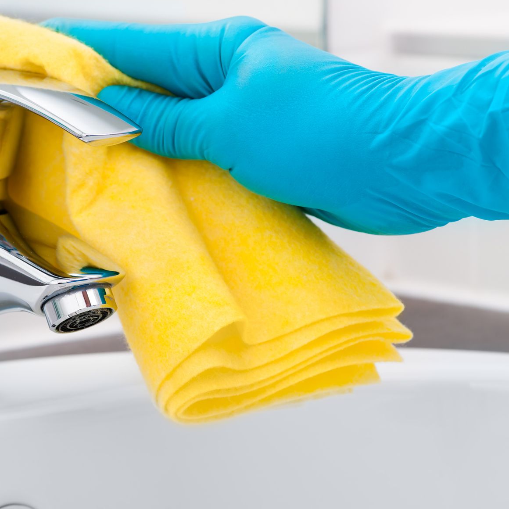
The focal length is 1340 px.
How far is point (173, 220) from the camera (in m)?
0.52
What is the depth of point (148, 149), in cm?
53.5
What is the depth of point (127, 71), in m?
0.55
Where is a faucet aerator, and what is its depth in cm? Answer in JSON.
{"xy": [79, 309], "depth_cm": 50.2}
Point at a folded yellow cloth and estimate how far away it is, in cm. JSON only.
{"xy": [185, 248], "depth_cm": 51.1}
